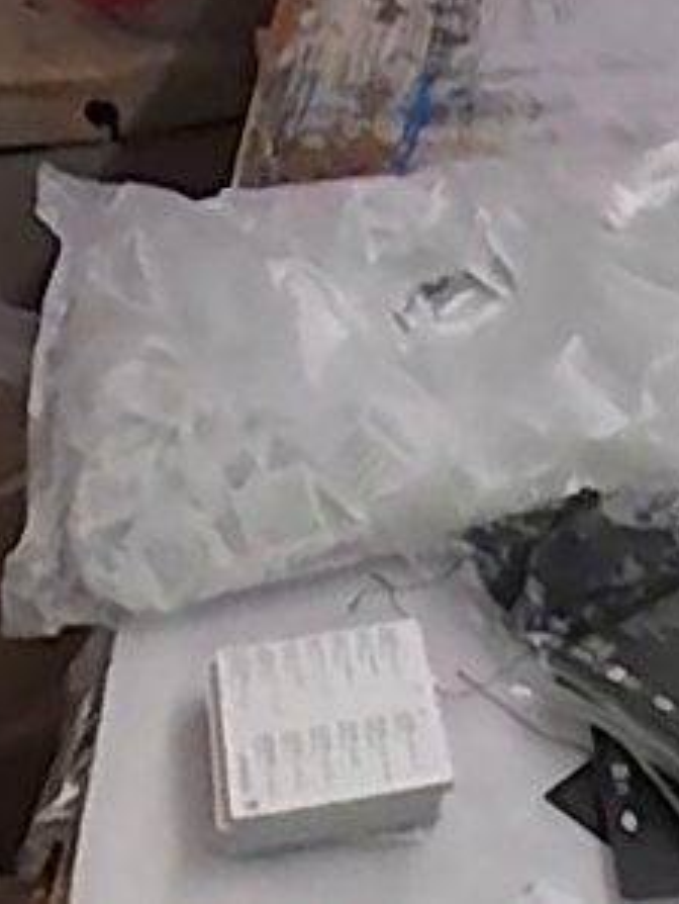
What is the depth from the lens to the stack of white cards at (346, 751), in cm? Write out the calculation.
Opposite edges: (208, 755), (442, 718)
Real size parallel to the image plane ≈ 9.9 cm
Apparent size = √((442 − 208)² + (755 − 718)²) = 237 px
Focal length ≈ 1770 px
Distance = focal length × real size / apparent size = 1770 × 9.9 / 237 = 73.9 cm
